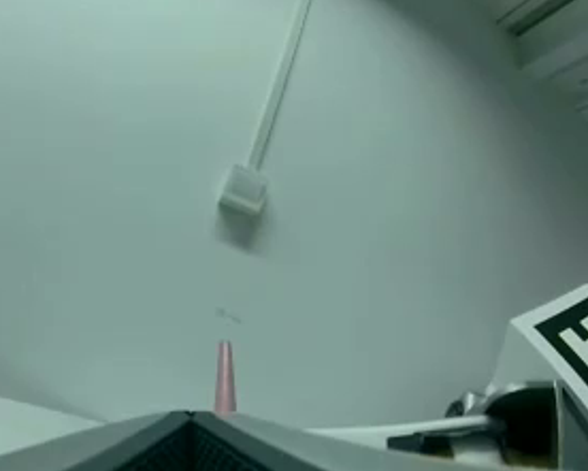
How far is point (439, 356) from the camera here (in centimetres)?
88.6

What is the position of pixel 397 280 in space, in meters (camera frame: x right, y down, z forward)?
(0.262, 0.109, 0.838)

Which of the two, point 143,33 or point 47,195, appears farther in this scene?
point 143,33

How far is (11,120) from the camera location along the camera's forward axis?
0.491 m

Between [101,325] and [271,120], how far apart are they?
58.8cm

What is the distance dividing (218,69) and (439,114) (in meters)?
0.669

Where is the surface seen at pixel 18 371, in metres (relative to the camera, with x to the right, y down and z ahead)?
(-0.536, 0.284, 0.453)

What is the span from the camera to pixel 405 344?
83.6 centimetres

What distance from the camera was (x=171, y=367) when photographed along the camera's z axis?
0.592 m

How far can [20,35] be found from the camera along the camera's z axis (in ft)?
1.663

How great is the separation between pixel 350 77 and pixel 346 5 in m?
0.265

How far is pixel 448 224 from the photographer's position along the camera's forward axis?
93.3 cm

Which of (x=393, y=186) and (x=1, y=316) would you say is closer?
(x=1, y=316)

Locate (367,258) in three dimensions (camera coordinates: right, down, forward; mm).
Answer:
(177, 55, 805)

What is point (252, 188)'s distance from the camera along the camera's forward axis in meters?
0.656

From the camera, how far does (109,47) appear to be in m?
0.597

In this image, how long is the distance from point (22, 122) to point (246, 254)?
57.3cm

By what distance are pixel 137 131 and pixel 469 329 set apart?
1.035m

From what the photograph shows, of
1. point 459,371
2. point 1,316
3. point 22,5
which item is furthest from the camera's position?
point 459,371

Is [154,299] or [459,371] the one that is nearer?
[154,299]

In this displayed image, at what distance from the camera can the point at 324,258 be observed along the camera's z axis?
2.483ft

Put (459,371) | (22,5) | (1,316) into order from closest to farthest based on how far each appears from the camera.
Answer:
(1,316), (22,5), (459,371)

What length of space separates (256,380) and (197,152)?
0.513 metres
